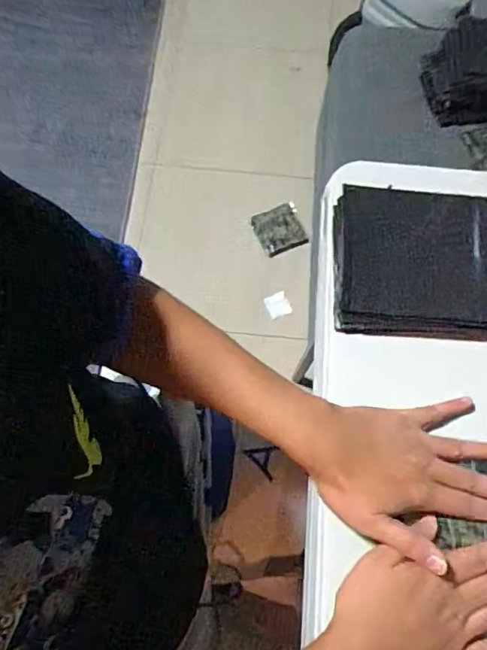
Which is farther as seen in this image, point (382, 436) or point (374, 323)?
point (374, 323)

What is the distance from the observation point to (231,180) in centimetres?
148.5

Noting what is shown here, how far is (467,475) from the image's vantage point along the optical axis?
16.99 inches

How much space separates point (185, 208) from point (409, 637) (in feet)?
4.047

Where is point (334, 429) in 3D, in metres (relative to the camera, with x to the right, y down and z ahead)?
(0.076, 0.086, 0.408)

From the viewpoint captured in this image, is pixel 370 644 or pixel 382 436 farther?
pixel 382 436

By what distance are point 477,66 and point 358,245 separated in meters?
0.714

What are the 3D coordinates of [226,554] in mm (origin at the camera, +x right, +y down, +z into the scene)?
(-20, 271, 581)

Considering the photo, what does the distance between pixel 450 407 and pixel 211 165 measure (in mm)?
1204

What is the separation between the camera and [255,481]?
1.921 ft

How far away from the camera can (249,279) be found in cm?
132.4

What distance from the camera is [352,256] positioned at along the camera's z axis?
0.519 meters

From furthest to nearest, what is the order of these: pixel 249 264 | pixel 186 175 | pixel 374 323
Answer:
1. pixel 186 175
2. pixel 249 264
3. pixel 374 323

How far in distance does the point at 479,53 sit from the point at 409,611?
1031 mm

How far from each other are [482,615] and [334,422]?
0.188 m

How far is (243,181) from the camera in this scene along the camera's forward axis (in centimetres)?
147.5

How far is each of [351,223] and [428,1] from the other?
1.226m

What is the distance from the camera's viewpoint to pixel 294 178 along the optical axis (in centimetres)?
144.6

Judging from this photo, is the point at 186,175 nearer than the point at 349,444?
No

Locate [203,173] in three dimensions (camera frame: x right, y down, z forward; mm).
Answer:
(-122, -460, 1492)

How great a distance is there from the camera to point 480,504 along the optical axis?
1.391 ft

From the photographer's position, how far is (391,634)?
1.179 feet

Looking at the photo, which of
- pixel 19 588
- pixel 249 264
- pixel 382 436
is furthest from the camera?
pixel 249 264
